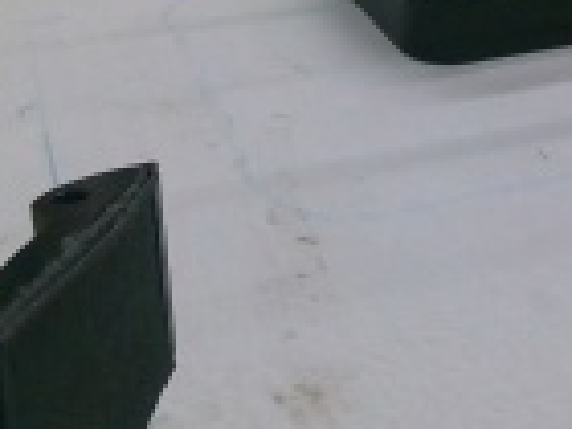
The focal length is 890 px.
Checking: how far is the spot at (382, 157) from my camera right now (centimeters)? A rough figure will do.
Approximately 28 cm.
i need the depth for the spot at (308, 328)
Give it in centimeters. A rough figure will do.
I'd estimate 22 cm.
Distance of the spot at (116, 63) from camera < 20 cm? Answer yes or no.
No.
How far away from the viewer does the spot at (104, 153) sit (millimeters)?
284 mm, roughly.
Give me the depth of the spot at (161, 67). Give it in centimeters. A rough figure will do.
33 cm from the camera.
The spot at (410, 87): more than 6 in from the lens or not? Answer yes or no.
Yes.
